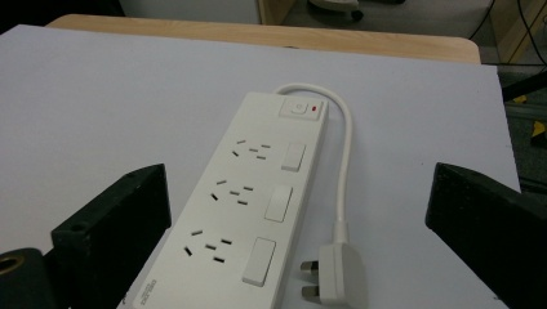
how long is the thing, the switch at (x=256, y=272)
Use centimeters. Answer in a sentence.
The longest measurement of the switch at (x=256, y=272) is around 2.8 cm.

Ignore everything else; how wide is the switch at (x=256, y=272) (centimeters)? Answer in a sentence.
The breadth of the switch at (x=256, y=272) is about 1.3 cm.

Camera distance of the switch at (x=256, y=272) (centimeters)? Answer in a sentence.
The switch at (x=256, y=272) appears at a camera distance of 17.4 cm.

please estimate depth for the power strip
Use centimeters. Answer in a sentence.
From the viewpoint of this photo, the power strip is 17.9 cm away.

